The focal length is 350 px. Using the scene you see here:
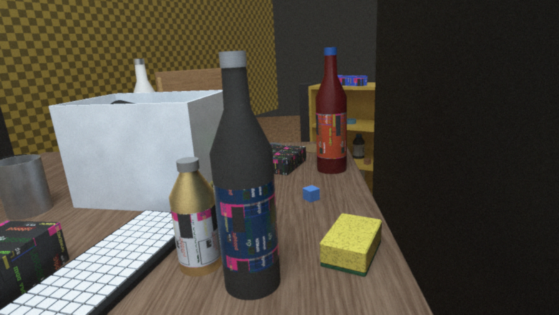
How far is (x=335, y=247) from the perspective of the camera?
18.76 inches

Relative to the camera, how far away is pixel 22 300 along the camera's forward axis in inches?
17.17

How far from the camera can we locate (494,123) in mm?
440

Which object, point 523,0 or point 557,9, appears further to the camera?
point 523,0

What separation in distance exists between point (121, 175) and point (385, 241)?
51.8 cm

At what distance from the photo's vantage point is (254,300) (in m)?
0.436

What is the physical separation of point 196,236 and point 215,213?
0.041 meters

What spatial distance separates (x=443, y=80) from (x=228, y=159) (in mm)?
417

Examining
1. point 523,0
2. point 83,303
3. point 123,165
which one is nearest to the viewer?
point 523,0

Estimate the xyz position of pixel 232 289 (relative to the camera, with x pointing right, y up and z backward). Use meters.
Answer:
(-0.060, -0.169, -0.442)

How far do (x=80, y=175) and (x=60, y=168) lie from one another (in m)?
0.400

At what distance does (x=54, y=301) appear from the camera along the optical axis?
43.0 centimetres

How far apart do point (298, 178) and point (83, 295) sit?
518 mm

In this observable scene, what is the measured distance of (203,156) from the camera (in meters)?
0.688

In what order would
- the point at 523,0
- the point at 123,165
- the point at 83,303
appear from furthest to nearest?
the point at 123,165 > the point at 83,303 > the point at 523,0

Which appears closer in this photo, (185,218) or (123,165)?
(185,218)

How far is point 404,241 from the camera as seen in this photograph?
33.80 inches

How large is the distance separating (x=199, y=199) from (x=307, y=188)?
0.992 ft

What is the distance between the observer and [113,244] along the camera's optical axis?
1.830ft

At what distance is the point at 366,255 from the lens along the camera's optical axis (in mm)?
460

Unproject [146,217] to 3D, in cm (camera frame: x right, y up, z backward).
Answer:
(-24.8, -11.2, -64.4)

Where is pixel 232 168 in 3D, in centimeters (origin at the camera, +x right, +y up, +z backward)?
(-5.3, -1.2, -38.7)

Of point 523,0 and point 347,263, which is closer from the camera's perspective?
point 523,0
